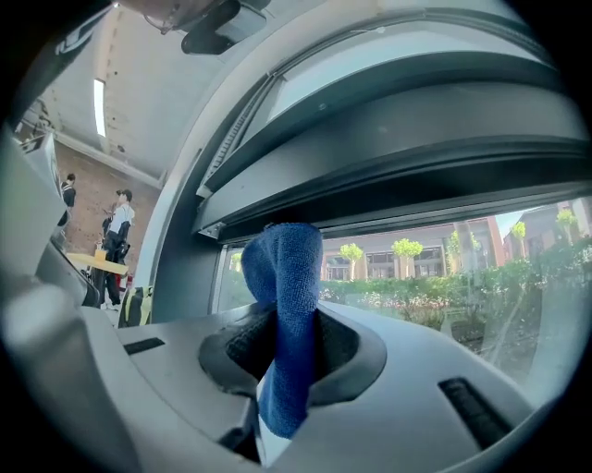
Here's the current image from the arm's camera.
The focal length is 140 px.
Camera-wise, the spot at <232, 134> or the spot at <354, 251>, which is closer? the spot at <354, 251>
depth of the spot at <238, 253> around 28.5 centimeters
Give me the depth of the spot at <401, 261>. around 12.6 centimeters
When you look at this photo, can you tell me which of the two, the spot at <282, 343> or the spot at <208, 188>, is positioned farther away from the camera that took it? the spot at <208, 188>
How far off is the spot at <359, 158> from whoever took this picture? around 7.5 centimeters
